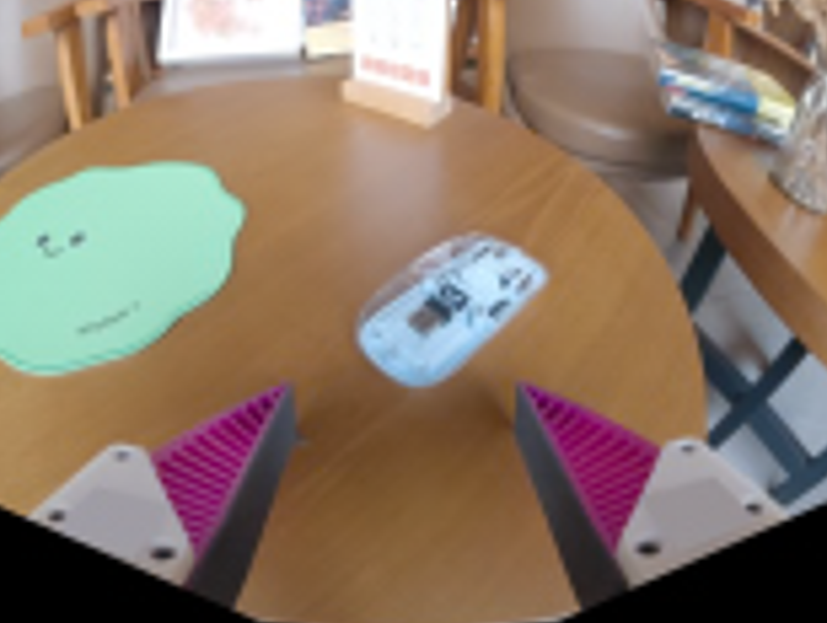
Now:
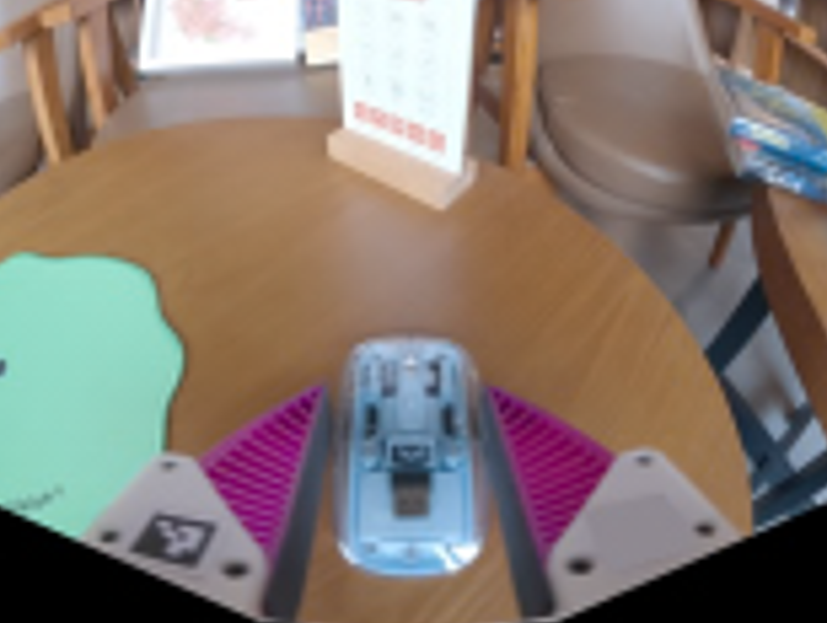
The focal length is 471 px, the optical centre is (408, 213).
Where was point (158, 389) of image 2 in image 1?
[224, 229]
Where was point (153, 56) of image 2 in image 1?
[171, 48]
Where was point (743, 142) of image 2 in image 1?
[671, 89]
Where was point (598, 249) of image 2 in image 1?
[546, 150]
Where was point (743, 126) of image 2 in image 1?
[671, 77]
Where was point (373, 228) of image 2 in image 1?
[379, 137]
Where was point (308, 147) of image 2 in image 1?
[325, 94]
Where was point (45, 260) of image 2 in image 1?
[114, 170]
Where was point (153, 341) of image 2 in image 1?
[218, 204]
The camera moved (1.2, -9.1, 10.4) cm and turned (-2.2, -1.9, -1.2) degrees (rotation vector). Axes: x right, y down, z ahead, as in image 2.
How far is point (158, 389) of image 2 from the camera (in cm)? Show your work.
In image 1: (224, 229)
Lens distortion: too large to triangulate
Depth by eye ≈ 20.0 cm
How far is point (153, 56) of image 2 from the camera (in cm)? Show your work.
In image 1: (171, 48)
Lens distortion: too large to triangulate
Depth by eye ≈ 72.0 cm
